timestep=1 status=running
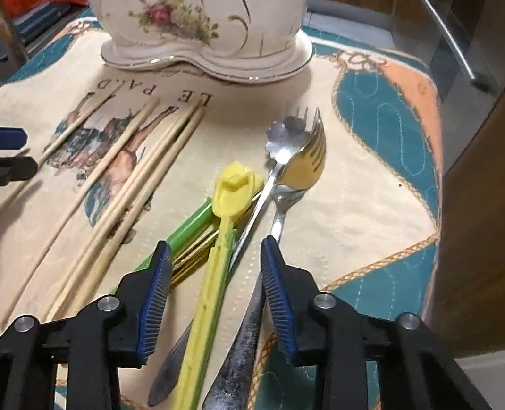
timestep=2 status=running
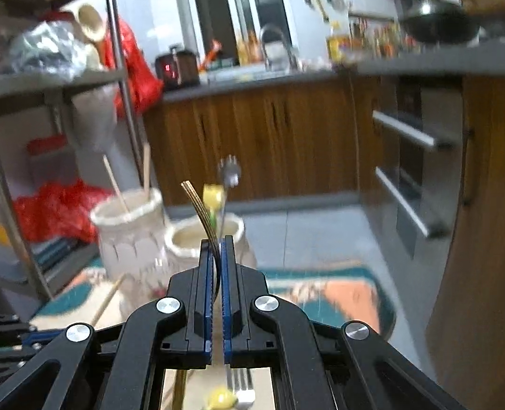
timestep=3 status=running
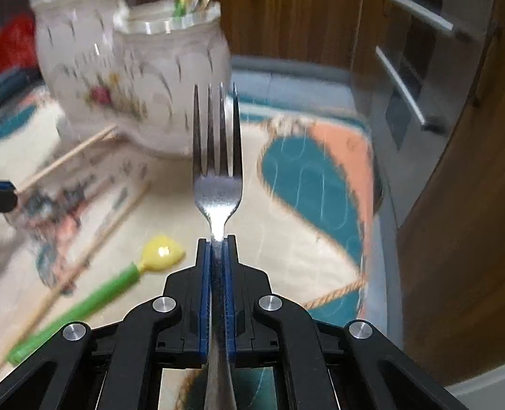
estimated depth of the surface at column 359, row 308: 16.7 cm
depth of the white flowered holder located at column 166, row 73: 16.9 cm
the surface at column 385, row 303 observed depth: 67.0 cm
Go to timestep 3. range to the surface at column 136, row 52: 16.2 cm
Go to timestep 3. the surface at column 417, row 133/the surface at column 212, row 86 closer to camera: the surface at column 212, row 86
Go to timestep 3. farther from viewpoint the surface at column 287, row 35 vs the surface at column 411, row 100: the surface at column 287, row 35
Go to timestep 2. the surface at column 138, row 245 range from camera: 27.0 cm
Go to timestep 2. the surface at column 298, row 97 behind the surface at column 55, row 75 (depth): 94.9 cm
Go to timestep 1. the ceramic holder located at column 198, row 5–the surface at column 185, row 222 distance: 13.0 cm
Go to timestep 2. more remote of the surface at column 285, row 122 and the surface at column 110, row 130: the surface at column 285, row 122
